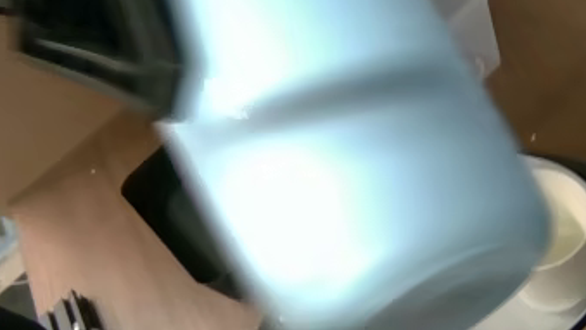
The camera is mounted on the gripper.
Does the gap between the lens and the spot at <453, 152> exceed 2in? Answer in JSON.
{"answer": true}

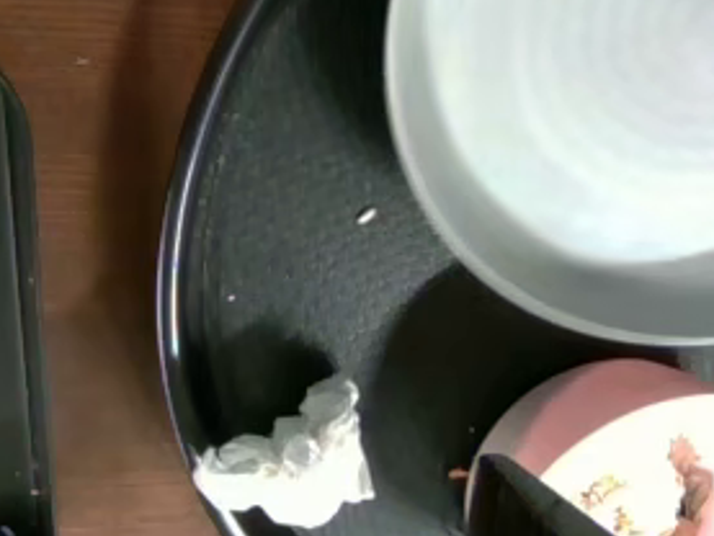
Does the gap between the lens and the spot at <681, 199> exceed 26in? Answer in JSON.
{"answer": false}

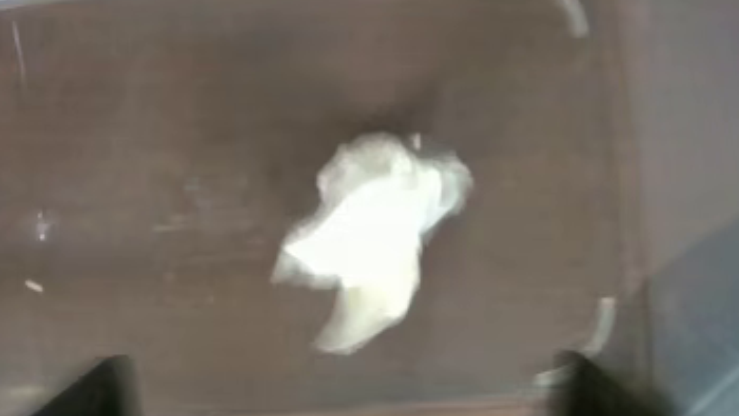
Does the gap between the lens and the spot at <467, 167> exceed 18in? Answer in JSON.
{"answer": false}

